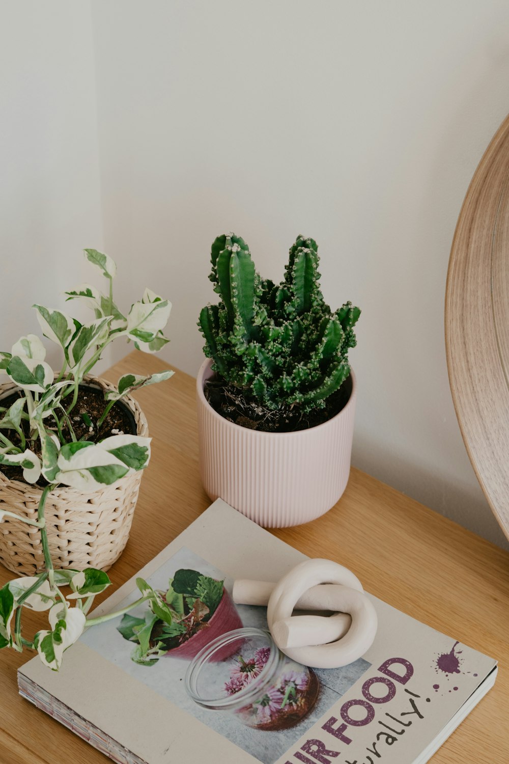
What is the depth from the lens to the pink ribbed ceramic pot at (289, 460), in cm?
124.8
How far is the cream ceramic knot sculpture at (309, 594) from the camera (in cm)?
116.5
